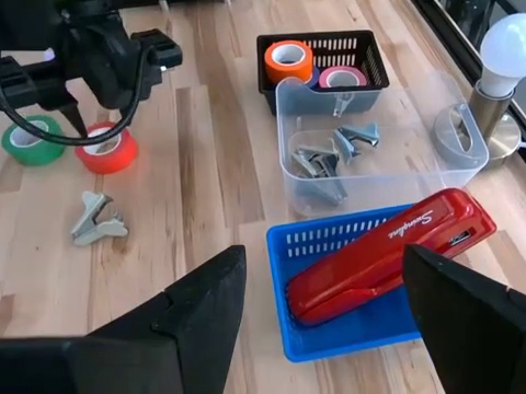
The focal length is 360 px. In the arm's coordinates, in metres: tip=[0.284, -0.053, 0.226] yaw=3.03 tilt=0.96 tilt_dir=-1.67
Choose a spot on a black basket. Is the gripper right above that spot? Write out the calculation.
Black basket: pixel (341, 48)
Spot straight below the gripper: (317, 360)
Error right in the picture ~ 0.046 m
Error up in the picture ~ 0.399 m
Picture right, in the arm's axes = (cos(yaw), sin(yaw)) = (cos(3.03), sin(3.03)) = (-0.994, 0.111)
Picture up, in the arm's axes = (-sin(yaw), cos(yaw)) = (-0.111, -0.994)
Move = error right * picture right + error up * picture up = 0.046 * (-0.994, 0.111) + 0.399 * (-0.111, -0.994) = (-0.090, -0.392) m
Goal = tip + move = (0.284, -0.053) + (-0.090, -0.392) = (0.194, -0.445) m
Distance to move = sqrt((-0.090)**2 + (-0.392)**2) = 0.402 m
Lined up (within 0.02 m)? 0.402 >= 0.02, so no
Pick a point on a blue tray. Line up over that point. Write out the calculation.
Blue tray: pixel (375, 326)
Spot straight below the gripper: (317, 360)
Error right in the picture ~ 0.055 m
Error up in the picture ~ 0.038 m
Picture right, in the arm's axes = (cos(yaw), sin(yaw)) = (cos(3.03), sin(3.03)) = (-0.994, 0.111)
Picture up, in the arm's axes = (-sin(yaw), cos(yaw)) = (-0.111, -0.994)
Move = error right * picture right + error up * picture up = 0.055 * (-0.994, 0.111) + 0.038 * (-0.111, -0.994) = (-0.059, -0.032) m
Goal = tip + move = (0.284, -0.053) + (-0.059, -0.032) = (0.225, -0.085) m
Distance to move = sqrt((-0.059)**2 + (-0.032)**2) = 0.067 m
Lined up already (within 0.02 m)? 0.067 >= 0.02, so no
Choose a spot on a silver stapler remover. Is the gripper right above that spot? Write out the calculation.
Silver stapler remover: pixel (90, 230)
Spot straight below the gripper: (317, 360)
Error right in the picture ~ -0.226 m
Error up in the picture ~ 0.130 m
Picture right, in the arm's axes = (cos(yaw), sin(yaw)) = (cos(3.03), sin(3.03)) = (-0.994, 0.111)
Picture up, in the arm's axes = (-sin(yaw), cos(yaw)) = (-0.111, -0.994)
Move = error right * picture right + error up * picture up = -0.226 * (-0.994, 0.111) + 0.130 * (-0.111, -0.994) = (0.210, -0.154) m
Goal = tip + move = (0.284, -0.053) + (0.210, -0.154) = (0.494, -0.207) m
Distance to move = sqrt(0.210**2 + (-0.154)**2) = 0.260 m
Lined up (within 0.02 m)? 0.260 >= 0.02, so no
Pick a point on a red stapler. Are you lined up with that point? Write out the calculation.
Red stapler: pixel (446, 223)
Spot straight below the gripper: (317, 360)
Error right in the picture ~ 0.088 m
Error up in the picture ~ 0.074 m
Picture right, in the arm's axes = (cos(yaw), sin(yaw)) = (cos(3.03), sin(3.03)) = (-0.994, 0.111)
Picture up, in the arm's axes = (-sin(yaw), cos(yaw)) = (-0.111, -0.994)
Move = error right * picture right + error up * picture up = 0.088 * (-0.994, 0.111) + 0.074 * (-0.111, -0.994) = (-0.096, -0.064) m
Goal = tip + move = (0.284, -0.053) + (-0.096, -0.064) = (0.188, -0.117) m
Distance to move = sqrt((-0.096)**2 + (-0.064)**2) = 0.115 m
Lined up (within 0.02 m)? 0.115 >= 0.02, so no
